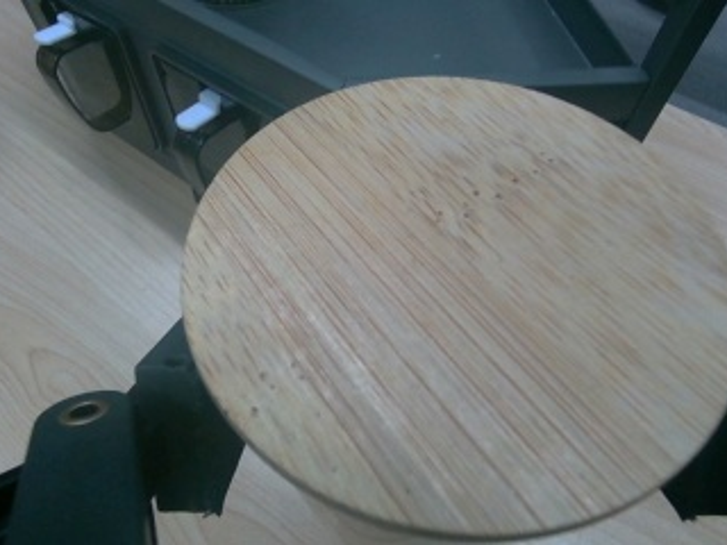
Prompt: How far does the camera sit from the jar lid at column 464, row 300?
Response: 6.0 centimetres

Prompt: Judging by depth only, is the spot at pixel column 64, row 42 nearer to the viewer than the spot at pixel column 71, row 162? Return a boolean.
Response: true

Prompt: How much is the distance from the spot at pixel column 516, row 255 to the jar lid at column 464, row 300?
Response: 1.0 centimetres

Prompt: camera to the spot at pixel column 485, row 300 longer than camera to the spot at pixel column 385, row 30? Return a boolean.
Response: false

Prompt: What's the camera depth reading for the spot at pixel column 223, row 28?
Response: 20.1 centimetres

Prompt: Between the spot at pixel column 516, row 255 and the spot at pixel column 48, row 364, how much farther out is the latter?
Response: 20.3 centimetres

